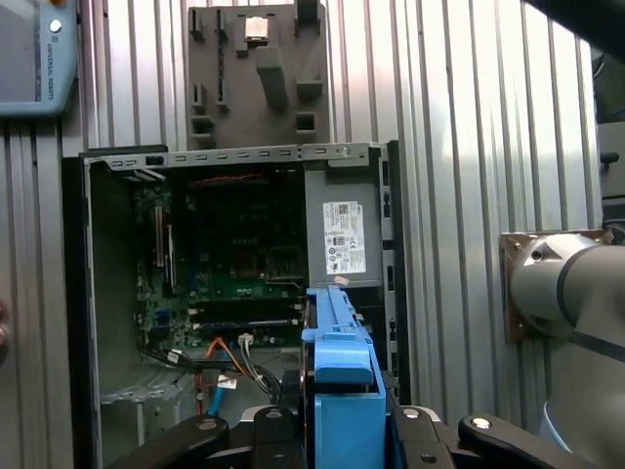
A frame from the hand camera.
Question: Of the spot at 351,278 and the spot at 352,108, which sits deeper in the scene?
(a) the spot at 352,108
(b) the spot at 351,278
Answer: (a)

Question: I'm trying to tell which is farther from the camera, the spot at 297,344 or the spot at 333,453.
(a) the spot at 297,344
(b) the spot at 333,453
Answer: (a)

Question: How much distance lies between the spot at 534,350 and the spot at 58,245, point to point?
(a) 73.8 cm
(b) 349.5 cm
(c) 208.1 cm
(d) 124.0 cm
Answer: (a)

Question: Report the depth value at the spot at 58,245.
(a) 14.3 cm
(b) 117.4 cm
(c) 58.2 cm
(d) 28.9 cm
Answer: (c)

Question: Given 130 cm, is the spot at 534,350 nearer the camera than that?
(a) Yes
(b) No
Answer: (a)

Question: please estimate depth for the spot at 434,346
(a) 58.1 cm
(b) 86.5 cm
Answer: (a)

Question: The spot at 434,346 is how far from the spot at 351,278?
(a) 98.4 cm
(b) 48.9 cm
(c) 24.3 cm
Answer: (c)

